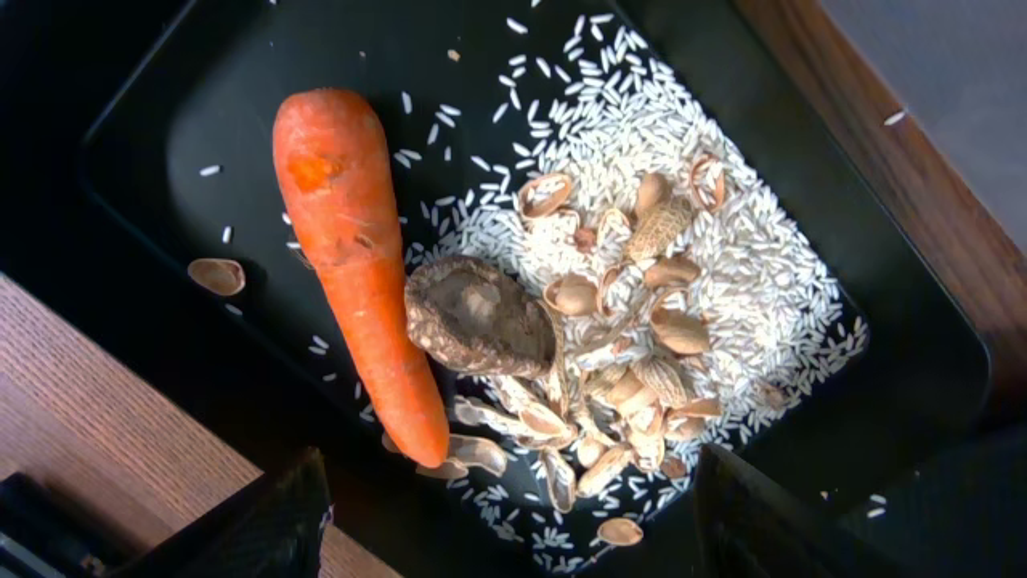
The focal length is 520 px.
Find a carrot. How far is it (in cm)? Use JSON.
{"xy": [329, 137], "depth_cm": 14.3}
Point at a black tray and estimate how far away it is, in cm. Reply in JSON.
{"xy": [893, 408], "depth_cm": 17.9}
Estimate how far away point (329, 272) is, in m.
0.156
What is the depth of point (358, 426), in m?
0.201
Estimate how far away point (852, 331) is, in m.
0.195
